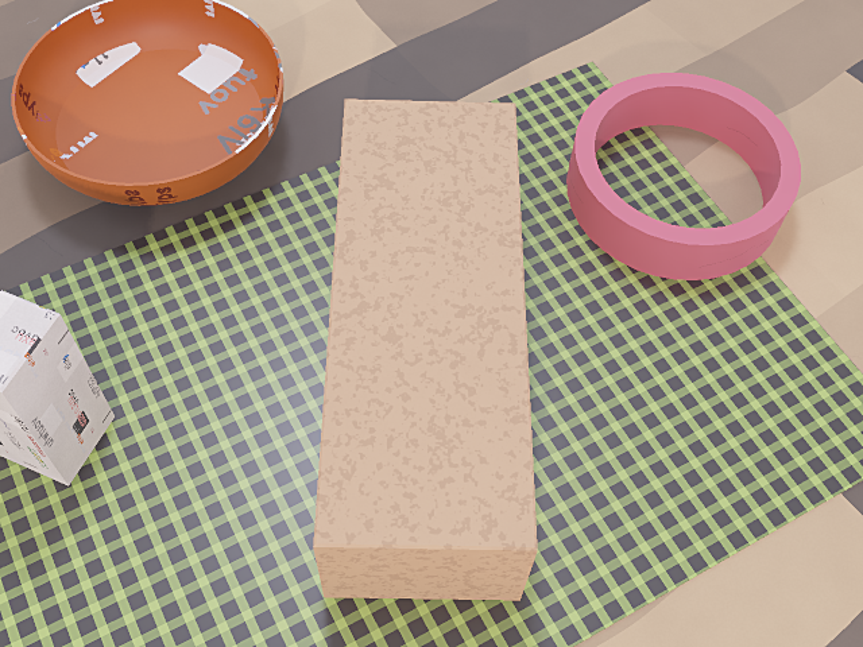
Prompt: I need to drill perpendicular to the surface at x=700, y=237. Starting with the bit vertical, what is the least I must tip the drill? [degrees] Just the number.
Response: 2

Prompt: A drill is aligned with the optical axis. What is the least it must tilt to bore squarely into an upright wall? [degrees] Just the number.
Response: 58

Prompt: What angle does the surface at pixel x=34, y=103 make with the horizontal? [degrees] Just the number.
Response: 66

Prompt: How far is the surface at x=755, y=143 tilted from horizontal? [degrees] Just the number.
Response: 90

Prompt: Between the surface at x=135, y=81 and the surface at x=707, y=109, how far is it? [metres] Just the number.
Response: 0.25

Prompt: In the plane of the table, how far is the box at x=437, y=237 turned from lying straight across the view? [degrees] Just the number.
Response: 90

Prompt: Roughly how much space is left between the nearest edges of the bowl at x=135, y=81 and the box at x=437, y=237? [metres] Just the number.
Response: 0.03

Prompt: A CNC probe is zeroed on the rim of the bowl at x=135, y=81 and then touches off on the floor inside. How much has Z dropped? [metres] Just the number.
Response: 0.02

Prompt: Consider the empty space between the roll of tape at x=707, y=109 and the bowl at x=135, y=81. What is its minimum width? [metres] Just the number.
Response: 0.12

